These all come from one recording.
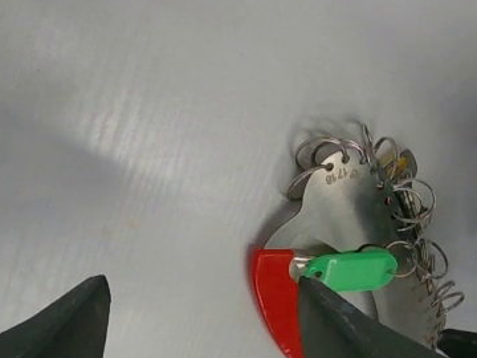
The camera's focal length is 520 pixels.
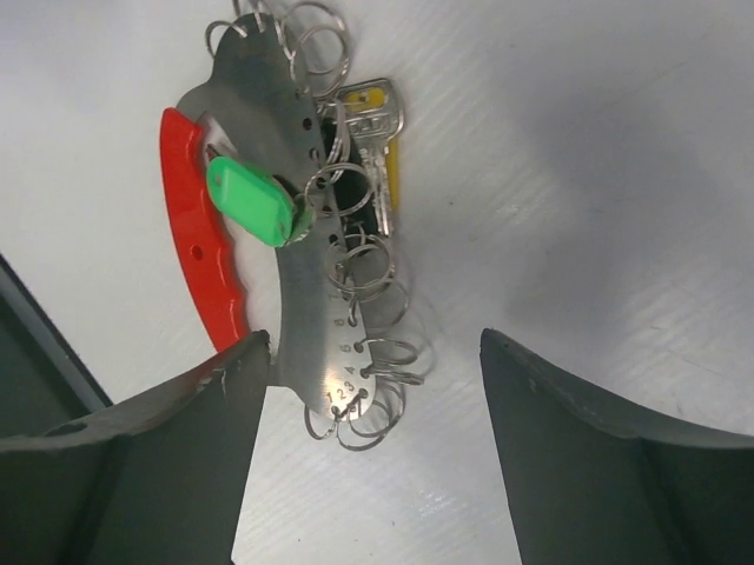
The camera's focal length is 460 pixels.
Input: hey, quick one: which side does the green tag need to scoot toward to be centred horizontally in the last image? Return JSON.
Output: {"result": "right"}
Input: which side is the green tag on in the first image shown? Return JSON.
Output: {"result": "right"}
